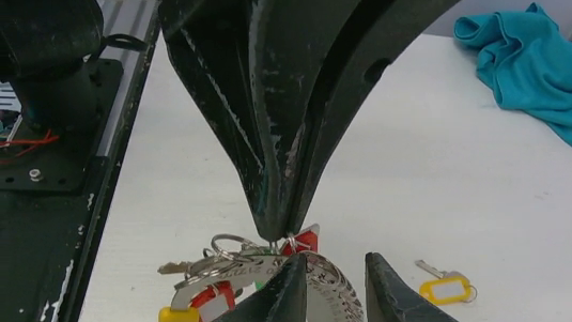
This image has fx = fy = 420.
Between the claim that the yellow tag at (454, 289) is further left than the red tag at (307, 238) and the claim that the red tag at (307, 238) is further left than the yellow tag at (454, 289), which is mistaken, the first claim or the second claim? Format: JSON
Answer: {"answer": "the first claim"}
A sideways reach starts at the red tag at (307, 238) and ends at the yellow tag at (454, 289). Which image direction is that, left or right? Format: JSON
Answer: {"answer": "right"}
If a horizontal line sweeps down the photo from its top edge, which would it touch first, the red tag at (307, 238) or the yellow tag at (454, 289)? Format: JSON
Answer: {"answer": "the red tag"}
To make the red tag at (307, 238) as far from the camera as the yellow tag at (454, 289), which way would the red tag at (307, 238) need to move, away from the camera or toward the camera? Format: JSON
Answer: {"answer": "away from the camera"}
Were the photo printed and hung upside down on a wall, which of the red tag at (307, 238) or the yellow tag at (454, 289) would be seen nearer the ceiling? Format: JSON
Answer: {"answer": "the yellow tag"}
